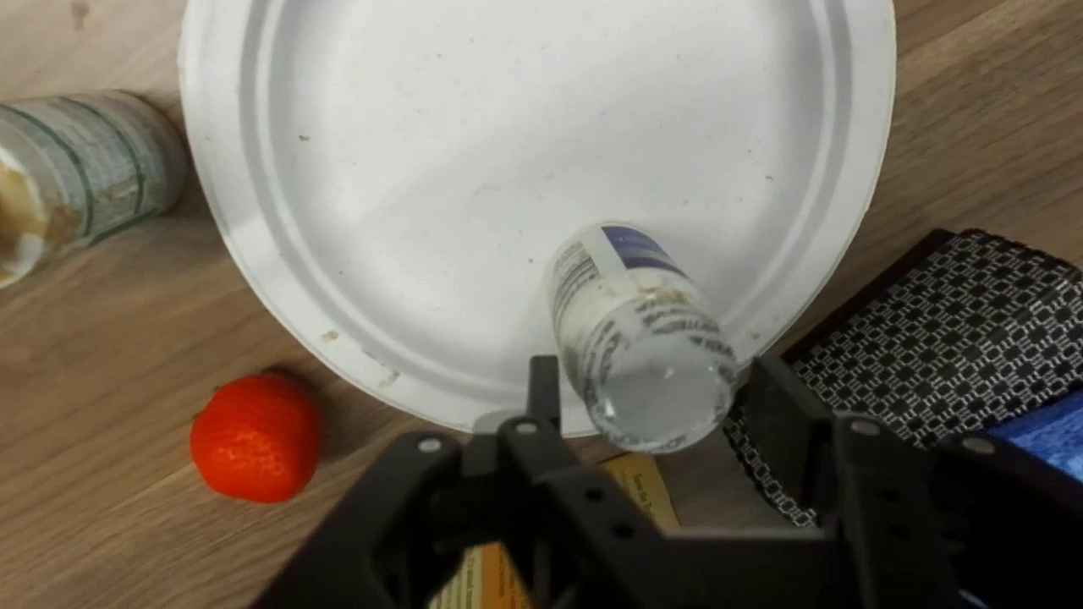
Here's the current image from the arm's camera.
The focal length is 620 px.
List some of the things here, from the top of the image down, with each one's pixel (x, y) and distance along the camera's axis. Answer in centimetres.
white paper plate: [398, 183], 21.4 cm
black patterned pouch: [968, 331], 19.3 cm
red strawberry: [257, 437], 20.7 cm

